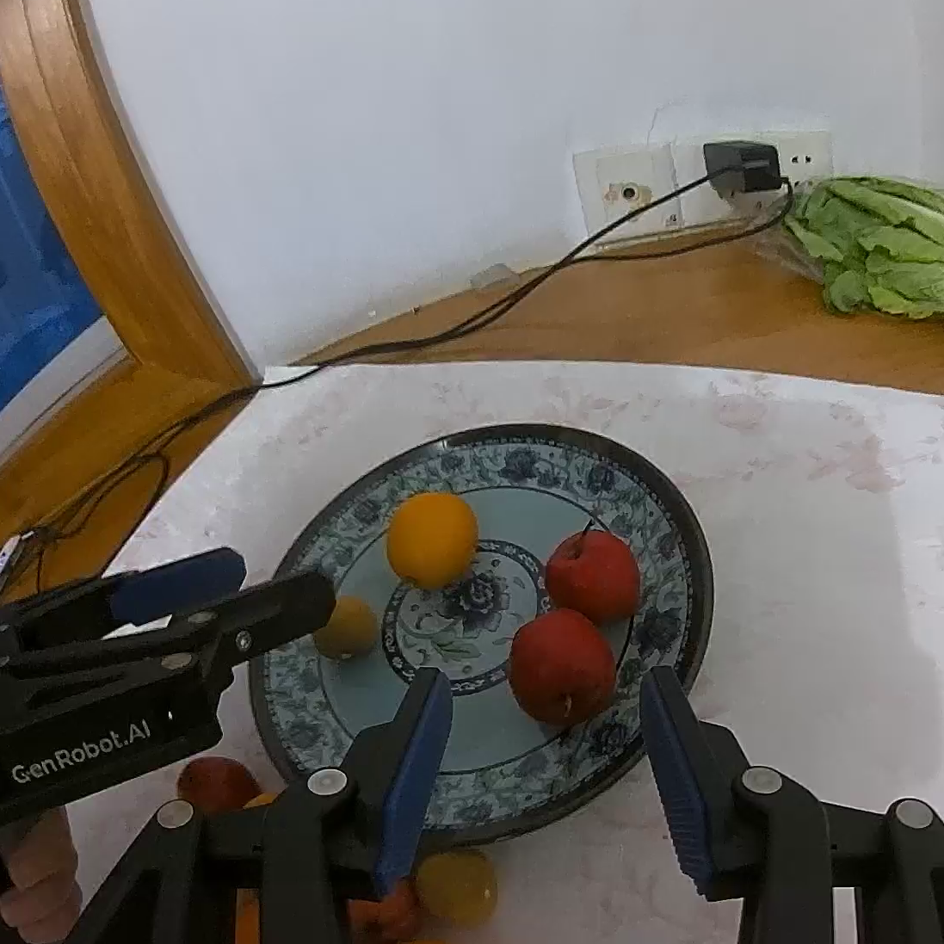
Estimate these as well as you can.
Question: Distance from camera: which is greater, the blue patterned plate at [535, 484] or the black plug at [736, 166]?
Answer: black plug

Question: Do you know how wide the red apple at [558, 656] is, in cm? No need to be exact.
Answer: 3

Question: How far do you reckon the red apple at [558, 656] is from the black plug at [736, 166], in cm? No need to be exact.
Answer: 39

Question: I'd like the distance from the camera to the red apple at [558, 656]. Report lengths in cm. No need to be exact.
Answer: 14

